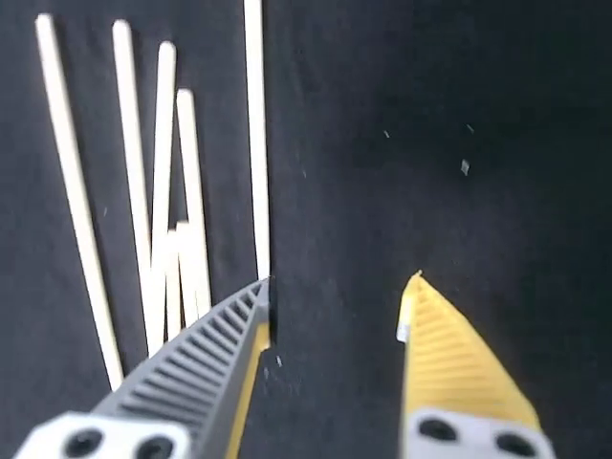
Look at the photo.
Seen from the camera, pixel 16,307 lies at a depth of 19 cm.
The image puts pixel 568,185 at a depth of 15 cm.
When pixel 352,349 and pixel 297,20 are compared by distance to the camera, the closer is pixel 297,20.
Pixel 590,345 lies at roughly 17 cm from the camera.
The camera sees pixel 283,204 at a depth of 17 cm.
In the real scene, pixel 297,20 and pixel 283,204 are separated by 6 cm, point to point.
